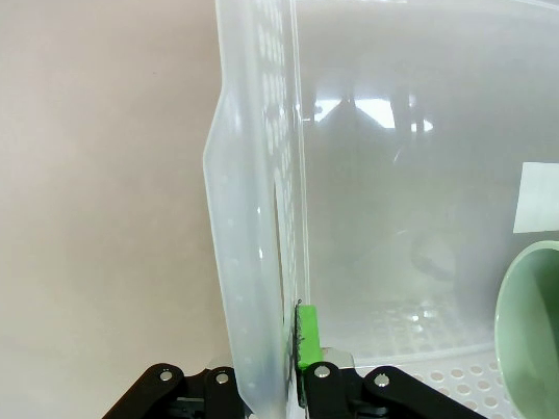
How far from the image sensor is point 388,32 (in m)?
0.141

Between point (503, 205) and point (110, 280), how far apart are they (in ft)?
0.706

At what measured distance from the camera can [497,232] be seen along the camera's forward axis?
172 mm

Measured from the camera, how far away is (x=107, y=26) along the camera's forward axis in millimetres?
152

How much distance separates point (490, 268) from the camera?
0.181m

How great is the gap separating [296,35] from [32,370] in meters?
0.305

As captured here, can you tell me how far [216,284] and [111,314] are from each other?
0.074 meters

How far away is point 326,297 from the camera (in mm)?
189

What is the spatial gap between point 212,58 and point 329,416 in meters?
0.143

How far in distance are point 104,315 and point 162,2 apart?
179mm

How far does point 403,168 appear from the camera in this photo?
0.161 meters

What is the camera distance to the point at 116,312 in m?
0.207

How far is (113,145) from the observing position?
0.172 meters

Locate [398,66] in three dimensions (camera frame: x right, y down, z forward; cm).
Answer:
(5.0, -6.0, 14.5)

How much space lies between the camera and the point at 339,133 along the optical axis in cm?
15.8

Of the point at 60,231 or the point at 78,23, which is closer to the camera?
the point at 78,23

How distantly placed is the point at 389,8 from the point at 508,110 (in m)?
0.070

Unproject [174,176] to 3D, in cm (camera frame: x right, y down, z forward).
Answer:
(-5.0, -1.6, 17.5)

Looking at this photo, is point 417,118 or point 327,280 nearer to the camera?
point 417,118

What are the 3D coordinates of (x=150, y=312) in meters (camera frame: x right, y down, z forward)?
(-0.074, 0.059, 0.203)
